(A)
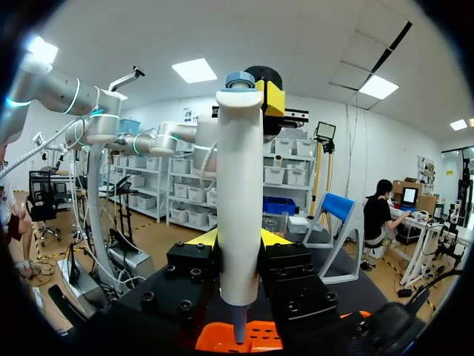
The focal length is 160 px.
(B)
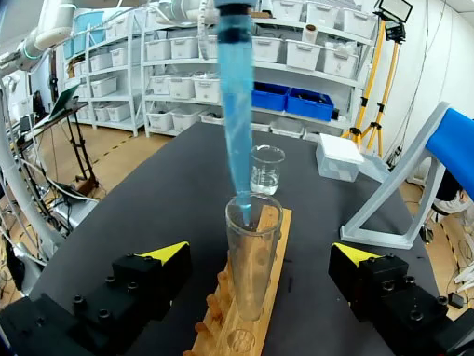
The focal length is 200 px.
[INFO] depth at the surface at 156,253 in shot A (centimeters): 156
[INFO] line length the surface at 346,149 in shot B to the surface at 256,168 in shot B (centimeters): 26
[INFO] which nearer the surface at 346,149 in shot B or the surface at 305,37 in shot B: surface at 346,149 in shot B
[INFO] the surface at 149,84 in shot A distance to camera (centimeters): 237
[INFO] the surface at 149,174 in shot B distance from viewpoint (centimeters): 43
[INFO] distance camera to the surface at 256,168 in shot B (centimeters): 36
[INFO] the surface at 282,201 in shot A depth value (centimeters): 251
